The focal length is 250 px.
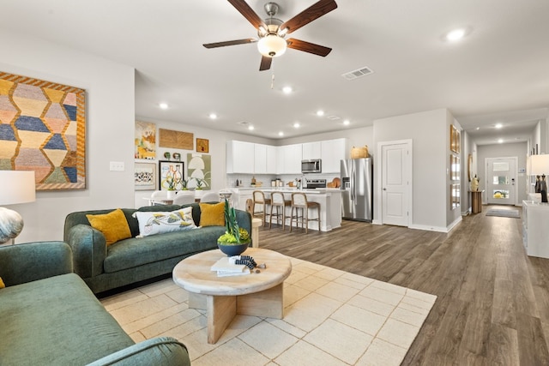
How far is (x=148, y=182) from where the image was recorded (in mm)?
6105

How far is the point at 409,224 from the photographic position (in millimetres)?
5840

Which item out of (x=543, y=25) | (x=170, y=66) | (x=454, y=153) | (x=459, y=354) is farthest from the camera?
(x=454, y=153)

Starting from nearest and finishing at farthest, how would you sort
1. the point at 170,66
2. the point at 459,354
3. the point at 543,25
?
the point at 459,354 → the point at 543,25 → the point at 170,66

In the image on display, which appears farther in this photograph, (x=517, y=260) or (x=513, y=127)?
(x=513, y=127)

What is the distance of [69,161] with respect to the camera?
9.81ft

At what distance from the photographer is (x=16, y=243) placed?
273 centimetres

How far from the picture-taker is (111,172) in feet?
10.9

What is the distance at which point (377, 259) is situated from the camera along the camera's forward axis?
141 inches

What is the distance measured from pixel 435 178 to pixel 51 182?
6547 millimetres

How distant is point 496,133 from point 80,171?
11085 millimetres

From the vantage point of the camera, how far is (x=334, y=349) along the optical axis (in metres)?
1.69

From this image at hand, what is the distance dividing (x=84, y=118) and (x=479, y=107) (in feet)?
23.0

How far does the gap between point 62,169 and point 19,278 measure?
169cm

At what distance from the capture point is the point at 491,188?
35.9ft

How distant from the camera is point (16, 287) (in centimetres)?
152

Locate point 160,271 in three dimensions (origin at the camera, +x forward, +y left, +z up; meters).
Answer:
(2.65, 1.19, -0.92)

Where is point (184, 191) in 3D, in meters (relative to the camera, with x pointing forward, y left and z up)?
(4.91, 1.74, -0.17)

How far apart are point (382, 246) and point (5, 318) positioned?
4352 mm

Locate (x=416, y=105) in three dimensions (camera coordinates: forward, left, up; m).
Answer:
(5.17, -2.90, 1.58)

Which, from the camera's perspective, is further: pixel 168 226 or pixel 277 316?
pixel 168 226

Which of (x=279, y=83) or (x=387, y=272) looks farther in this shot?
(x=279, y=83)

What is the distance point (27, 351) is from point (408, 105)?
601 centimetres
